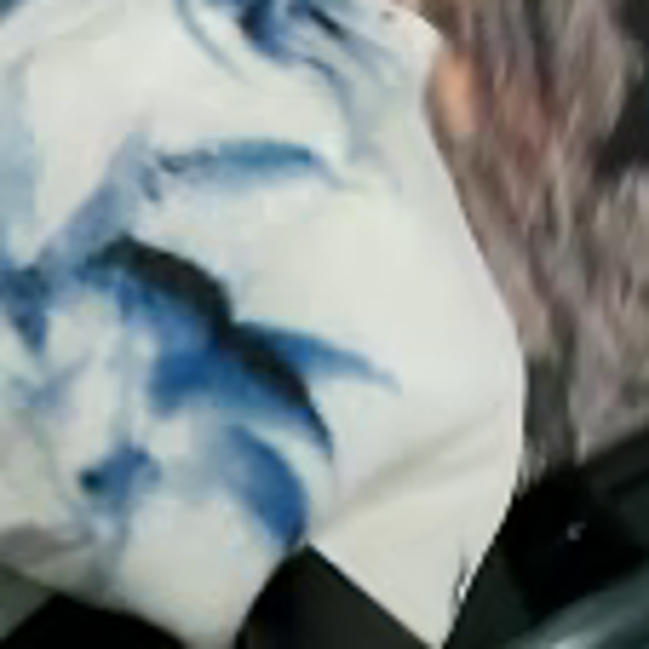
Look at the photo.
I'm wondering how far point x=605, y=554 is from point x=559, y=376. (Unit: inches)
2.3
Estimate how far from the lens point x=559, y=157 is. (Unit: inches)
16.8
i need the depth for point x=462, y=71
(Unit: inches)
16.2
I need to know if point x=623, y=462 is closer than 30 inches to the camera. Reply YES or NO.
YES
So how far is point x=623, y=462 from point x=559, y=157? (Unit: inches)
3.8
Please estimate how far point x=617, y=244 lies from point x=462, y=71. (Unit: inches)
2.9
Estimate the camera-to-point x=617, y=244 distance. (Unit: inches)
17.1
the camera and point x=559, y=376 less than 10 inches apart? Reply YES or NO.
NO
